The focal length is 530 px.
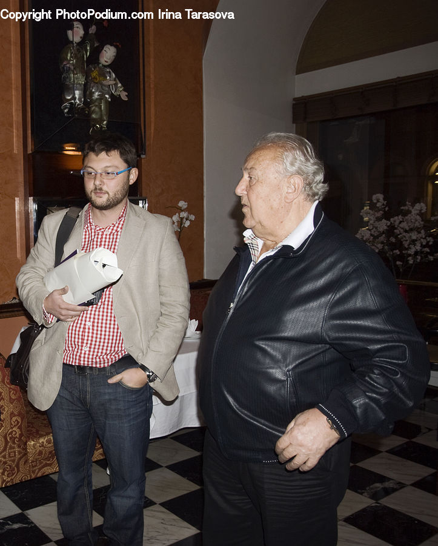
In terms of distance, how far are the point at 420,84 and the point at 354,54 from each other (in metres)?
0.88

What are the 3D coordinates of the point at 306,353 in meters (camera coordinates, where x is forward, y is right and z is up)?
(1.39, 0.23, -0.21)

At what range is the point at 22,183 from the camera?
13.9ft

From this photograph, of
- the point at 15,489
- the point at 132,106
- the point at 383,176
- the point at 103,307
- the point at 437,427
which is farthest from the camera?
the point at 383,176

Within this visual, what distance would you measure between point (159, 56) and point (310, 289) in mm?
4284

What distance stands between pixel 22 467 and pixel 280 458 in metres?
2.05

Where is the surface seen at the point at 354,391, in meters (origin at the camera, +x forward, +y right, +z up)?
(1.30, 0.33, -0.29)

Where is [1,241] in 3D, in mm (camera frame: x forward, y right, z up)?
(4168, -1715, 246)

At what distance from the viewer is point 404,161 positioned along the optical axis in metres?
5.57

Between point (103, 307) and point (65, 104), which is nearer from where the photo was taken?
point (103, 307)

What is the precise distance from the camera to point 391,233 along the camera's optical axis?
5.64 metres

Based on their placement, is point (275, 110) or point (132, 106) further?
point (275, 110)

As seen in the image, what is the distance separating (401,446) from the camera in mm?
3689

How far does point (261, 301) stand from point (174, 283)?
29.2 inches

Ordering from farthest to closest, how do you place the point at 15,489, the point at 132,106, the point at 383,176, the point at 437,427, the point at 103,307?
the point at 383,176, the point at 132,106, the point at 437,427, the point at 15,489, the point at 103,307

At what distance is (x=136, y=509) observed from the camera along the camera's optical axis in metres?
2.12

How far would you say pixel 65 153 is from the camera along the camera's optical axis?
440 centimetres

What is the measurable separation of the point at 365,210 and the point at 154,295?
426 centimetres

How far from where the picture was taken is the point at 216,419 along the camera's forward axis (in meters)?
1.54

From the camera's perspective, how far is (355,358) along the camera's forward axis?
1.38 metres

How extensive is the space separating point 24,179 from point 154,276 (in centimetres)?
261

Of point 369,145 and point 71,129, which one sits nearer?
point 71,129

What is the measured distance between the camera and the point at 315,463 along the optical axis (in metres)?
1.31
